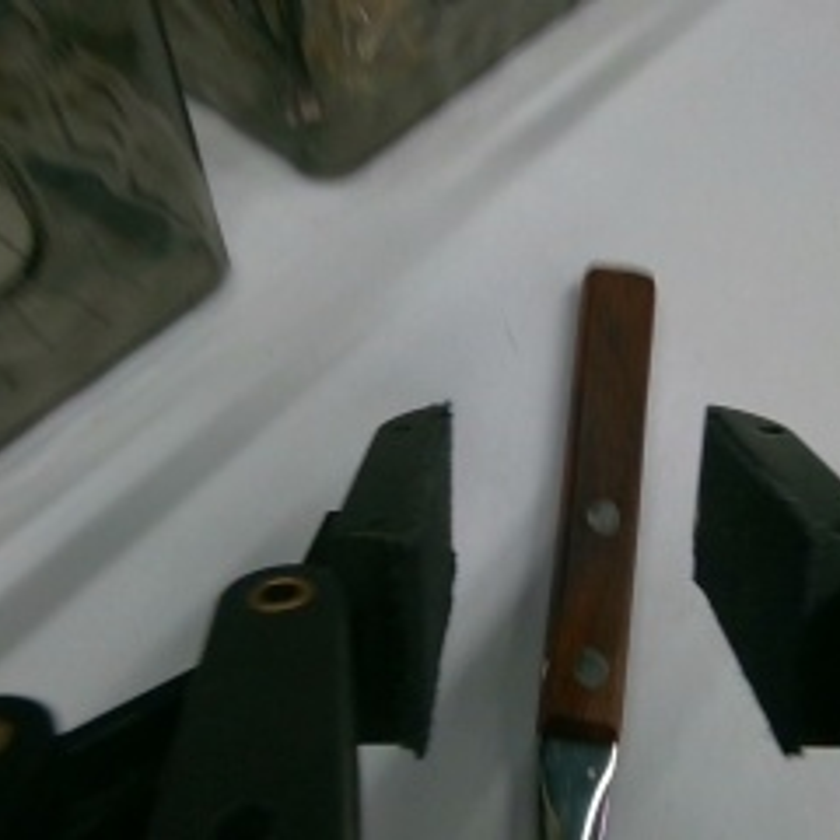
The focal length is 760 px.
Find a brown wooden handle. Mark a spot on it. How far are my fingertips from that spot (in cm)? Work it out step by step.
Where the fingertips would meet: at (575, 469), depth ≈ 11.4 cm
Brown wooden handle: at (600, 463), depth ≈ 14.3 cm
Ahead = object depth - fingertip depth = 14.3 - 11.4 = 2.9 cm
Right of the fingertips ≈ 0.7 cm
Down from the fingertips ≈ 0.1 cm
Total distance = √(ahead² + right² + down²) = √(2.9² + 0.7² + 0.1²) = 3.0 cm
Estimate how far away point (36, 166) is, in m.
0.11
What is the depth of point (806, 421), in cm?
16.5
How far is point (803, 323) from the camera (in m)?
0.18
